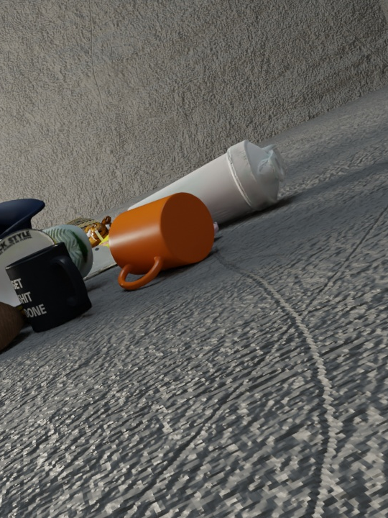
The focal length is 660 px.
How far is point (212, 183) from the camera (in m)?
0.859
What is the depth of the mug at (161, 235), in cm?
73.4
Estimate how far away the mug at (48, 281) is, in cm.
71.4
